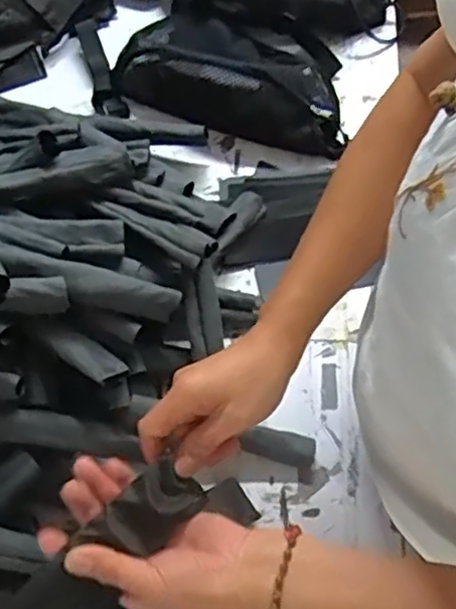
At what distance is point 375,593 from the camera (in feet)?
1.35

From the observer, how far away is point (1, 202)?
0.66 metres

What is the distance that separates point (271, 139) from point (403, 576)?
0.58 m

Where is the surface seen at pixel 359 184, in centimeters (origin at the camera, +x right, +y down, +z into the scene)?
(9.7, -8.8, 49.6)

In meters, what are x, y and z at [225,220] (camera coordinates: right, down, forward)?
(-0.002, -0.094, 0.760)

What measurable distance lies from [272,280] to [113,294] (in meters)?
0.21

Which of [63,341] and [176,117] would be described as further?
[176,117]

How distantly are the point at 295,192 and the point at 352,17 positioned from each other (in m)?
0.29

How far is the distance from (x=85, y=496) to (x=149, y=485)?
1.81 inches

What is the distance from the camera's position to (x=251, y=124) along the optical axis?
0.85m

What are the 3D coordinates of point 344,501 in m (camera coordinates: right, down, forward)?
(0.116, 0.196, 0.669)

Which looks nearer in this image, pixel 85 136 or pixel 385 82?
pixel 85 136

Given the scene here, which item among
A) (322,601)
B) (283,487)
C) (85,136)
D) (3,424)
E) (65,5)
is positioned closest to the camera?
(322,601)

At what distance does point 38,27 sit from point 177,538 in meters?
0.74

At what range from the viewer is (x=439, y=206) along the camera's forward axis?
0.32 meters

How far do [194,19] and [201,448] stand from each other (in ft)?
2.03

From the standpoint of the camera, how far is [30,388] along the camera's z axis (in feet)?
2.07

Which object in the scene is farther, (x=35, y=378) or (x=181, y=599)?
(x=35, y=378)

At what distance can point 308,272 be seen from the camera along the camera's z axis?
0.49 meters

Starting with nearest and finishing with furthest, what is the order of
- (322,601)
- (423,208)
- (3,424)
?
(423,208)
(322,601)
(3,424)

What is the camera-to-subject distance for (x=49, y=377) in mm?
638

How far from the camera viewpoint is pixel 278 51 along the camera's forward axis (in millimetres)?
884

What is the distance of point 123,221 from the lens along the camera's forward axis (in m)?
0.67
